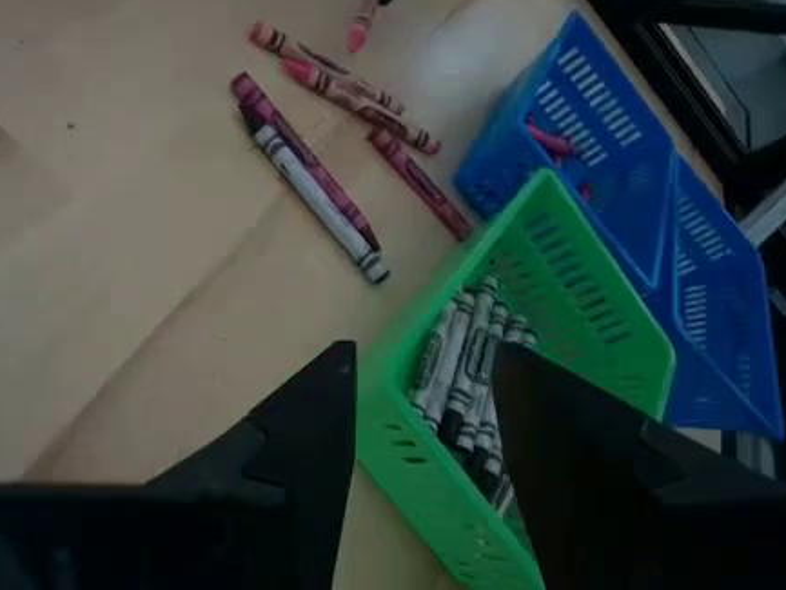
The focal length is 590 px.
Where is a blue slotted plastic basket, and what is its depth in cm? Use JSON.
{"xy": [708, 298], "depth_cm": 41.6}
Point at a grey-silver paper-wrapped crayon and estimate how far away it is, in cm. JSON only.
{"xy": [458, 400], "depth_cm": 24.3}
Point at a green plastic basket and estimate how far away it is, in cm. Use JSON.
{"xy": [540, 247], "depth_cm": 27.8}
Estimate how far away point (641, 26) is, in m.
0.56
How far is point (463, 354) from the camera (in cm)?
25.6
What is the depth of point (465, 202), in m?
0.31
